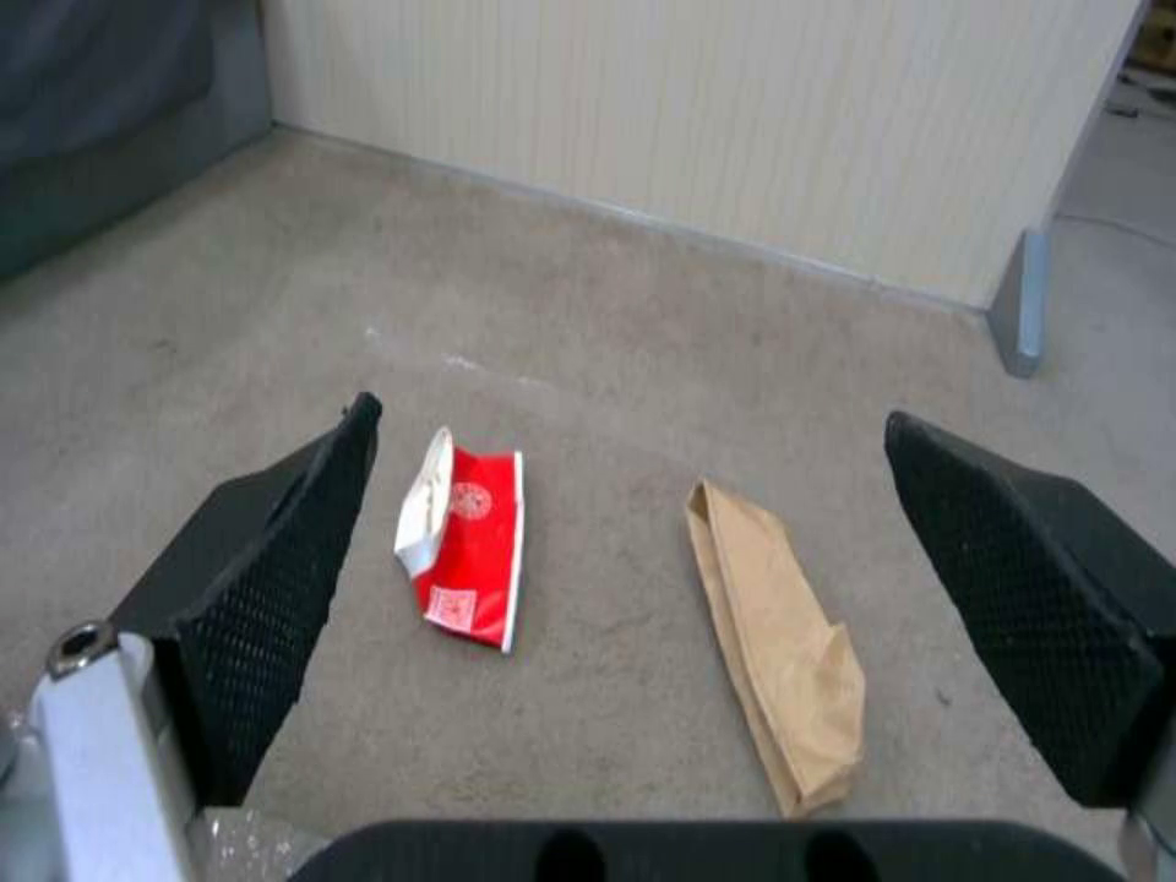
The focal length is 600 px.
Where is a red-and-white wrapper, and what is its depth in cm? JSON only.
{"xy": [466, 545], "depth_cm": 49.2}
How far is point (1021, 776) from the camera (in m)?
0.44
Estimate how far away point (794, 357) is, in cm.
79.4
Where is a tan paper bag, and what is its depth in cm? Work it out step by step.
Location: (773, 637)
Opposite edges: (724, 659), (828, 620)
Apparent size = √((828 - 724)² + (659 - 620)²) = 111 px
Actual size ≈ 7.9 cm
Distance from the camera = focal length · actual size / apparent size = 600 · 7.9 / 111 = 42.7 cm
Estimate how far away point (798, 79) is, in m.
0.87
